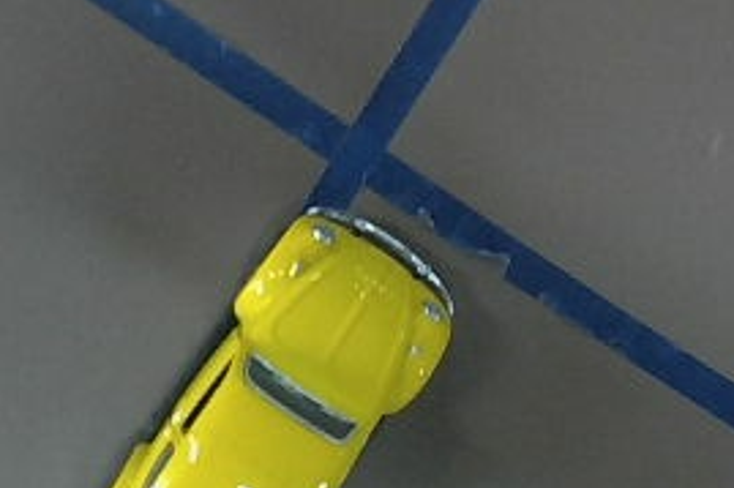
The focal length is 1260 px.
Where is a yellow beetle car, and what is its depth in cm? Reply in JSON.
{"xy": [339, 336], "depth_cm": 27.3}
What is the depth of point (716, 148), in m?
0.311
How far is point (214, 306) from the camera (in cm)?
30.6
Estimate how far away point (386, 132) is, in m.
0.302
